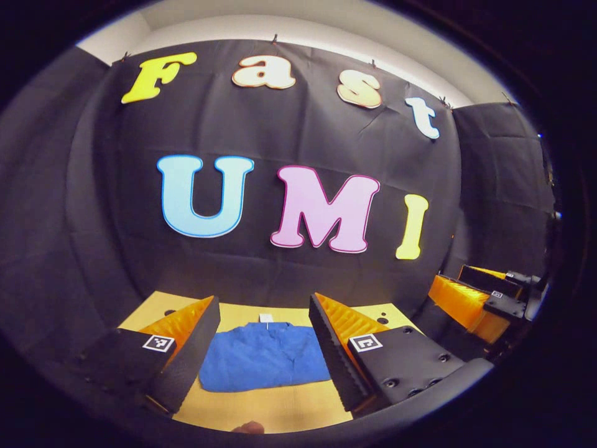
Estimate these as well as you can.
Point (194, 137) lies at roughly 21.9 inches from the camera.
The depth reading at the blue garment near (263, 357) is 17.2 inches.
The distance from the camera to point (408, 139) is 26.8 inches.
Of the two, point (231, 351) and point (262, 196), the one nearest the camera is point (231, 351).
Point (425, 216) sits 29.8 inches from the camera.
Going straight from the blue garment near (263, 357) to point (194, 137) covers 32.4 inches.
